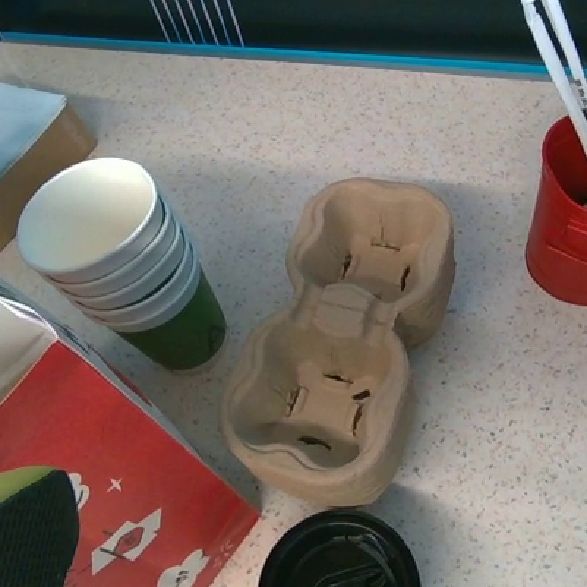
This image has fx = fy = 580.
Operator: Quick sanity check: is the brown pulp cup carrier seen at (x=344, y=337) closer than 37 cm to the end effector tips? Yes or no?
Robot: Yes
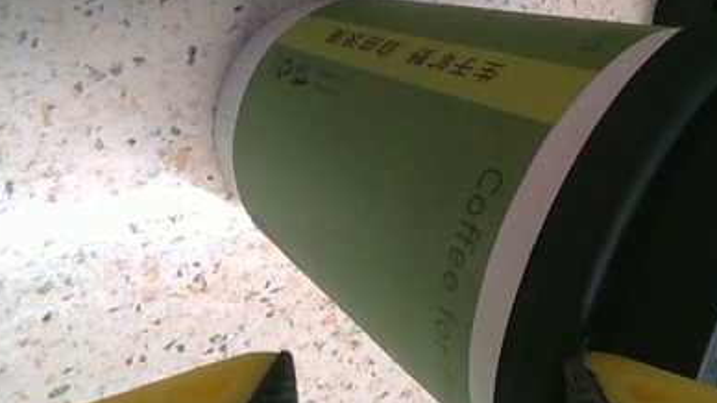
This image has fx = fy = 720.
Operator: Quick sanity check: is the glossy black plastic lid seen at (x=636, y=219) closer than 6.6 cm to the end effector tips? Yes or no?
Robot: Yes
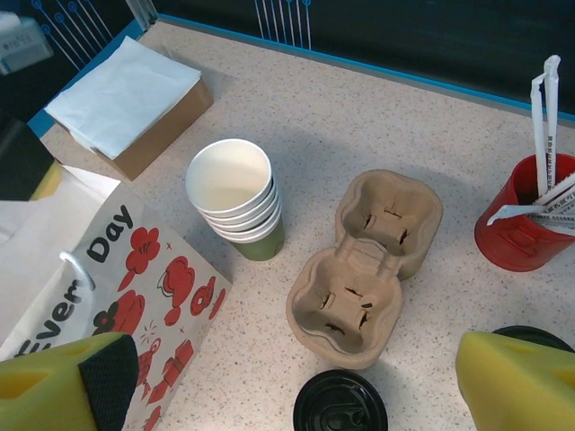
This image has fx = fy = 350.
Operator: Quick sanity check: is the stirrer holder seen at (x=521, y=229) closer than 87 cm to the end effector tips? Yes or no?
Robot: Yes
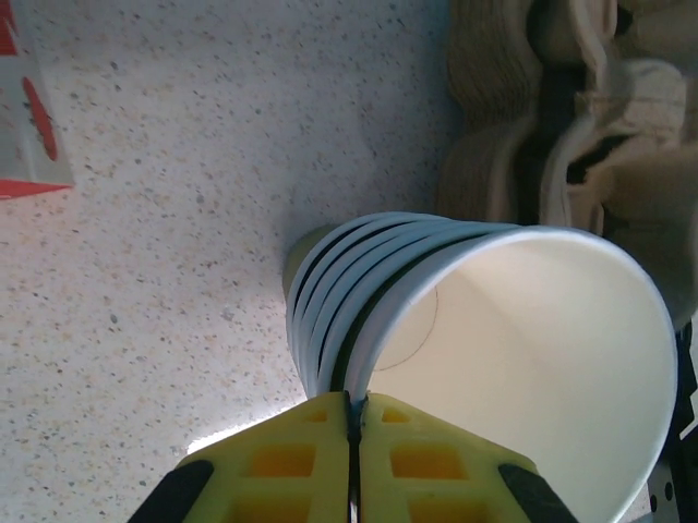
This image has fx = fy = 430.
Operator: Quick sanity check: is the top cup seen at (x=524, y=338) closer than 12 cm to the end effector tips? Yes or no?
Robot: Yes
